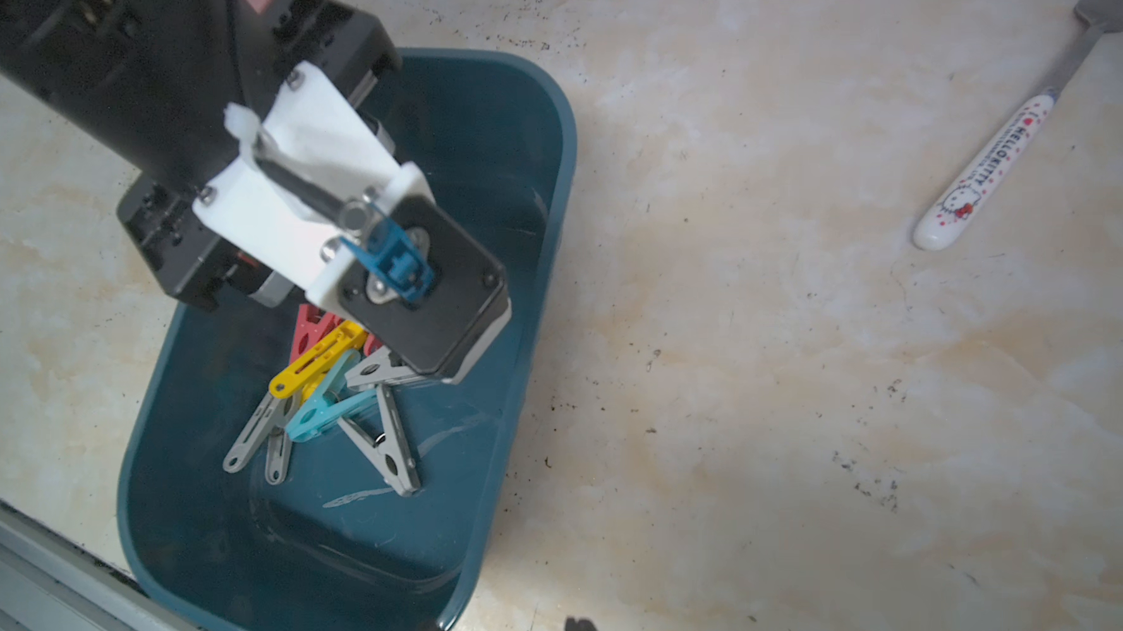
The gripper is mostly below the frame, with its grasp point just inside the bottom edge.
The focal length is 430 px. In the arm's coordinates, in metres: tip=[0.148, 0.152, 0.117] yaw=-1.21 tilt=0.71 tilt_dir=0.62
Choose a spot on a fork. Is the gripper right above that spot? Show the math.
Fork: pixel (943, 222)
Going straight down, the gripper lands at: (560, 547)
Error right in the image ~ 0.166 m
Error up in the image ~ 0.131 m
Image right, in the arm's axes = (cos(yaw), sin(yaw)) = (cos(-1.21), sin(-1.21)) = (0.353, -0.936)
Image up, in the arm's axes = (-sin(yaw), cos(yaw)) = (0.936, 0.353)
Move = error right * image right + error up * image up = 0.166 * (0.353, -0.936) + 0.131 * (0.936, 0.353) = (0.181, -0.109) m
Goal = tip + move = (0.148, 0.152) + (0.181, -0.109) = (0.329, 0.043) m
Length of the move = sqrt(0.181**2 + (-0.109)**2) = 0.211 m
Lined up (within 0.02 m)? 0.211 >= 0.02, so no
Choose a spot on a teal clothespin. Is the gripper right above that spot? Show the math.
Teal clothespin: pixel (324, 408)
Going straight down, the gripper lands at: (560, 547)
Error right in the image ~ -0.126 m
Error up in the image ~ 0.063 m
Image right, in the arm's axes = (cos(yaw), sin(yaw)) = (cos(-1.21), sin(-1.21)) = (0.353, -0.936)
Image up, in the arm's axes = (-sin(yaw), cos(yaw)) = (0.936, 0.353)
Move = error right * image right + error up * image up = -0.126 * (0.353, -0.936) + 0.063 * (0.936, 0.353) = (0.014, 0.140) m
Goal = tip + move = (0.148, 0.152) + (0.014, 0.140) = (0.162, 0.292) m
Length of the move = sqrt(0.014**2 + 0.140**2) = 0.141 m
Lined up (within 0.02 m)? 0.141 >= 0.02, so no
